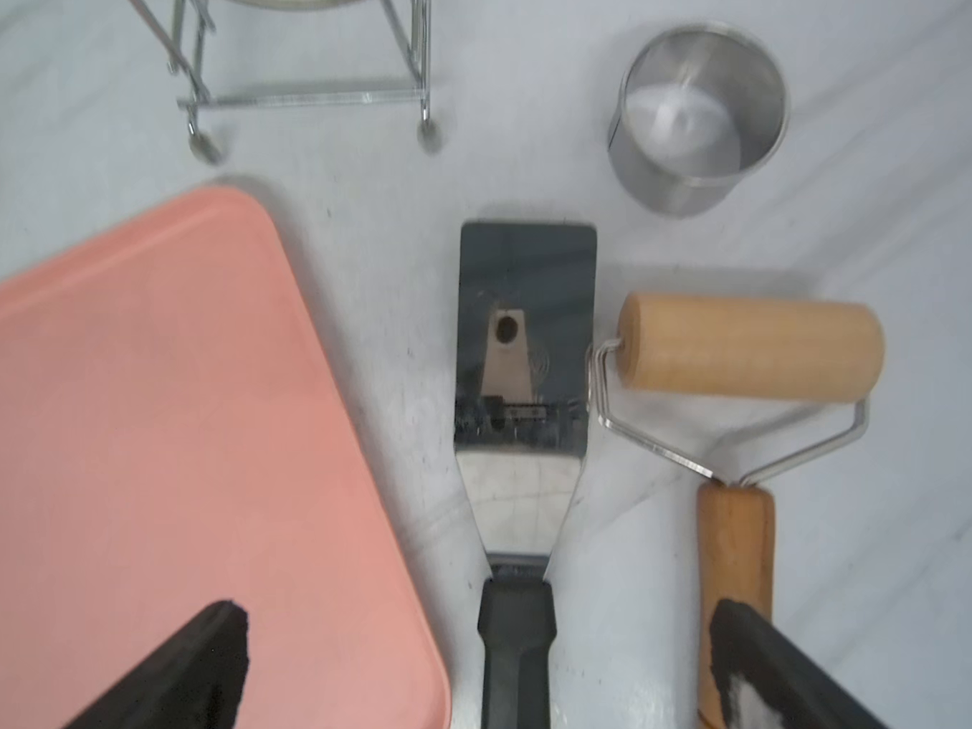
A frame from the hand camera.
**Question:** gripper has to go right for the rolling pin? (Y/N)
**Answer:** Y.

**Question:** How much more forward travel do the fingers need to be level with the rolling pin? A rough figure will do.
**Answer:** 11 centimetres.

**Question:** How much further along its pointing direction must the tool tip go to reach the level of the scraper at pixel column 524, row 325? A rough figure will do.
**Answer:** 14 centimetres.

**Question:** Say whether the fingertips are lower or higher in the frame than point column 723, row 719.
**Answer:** Higher.

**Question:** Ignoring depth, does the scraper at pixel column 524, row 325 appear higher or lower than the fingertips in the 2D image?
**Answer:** Higher.

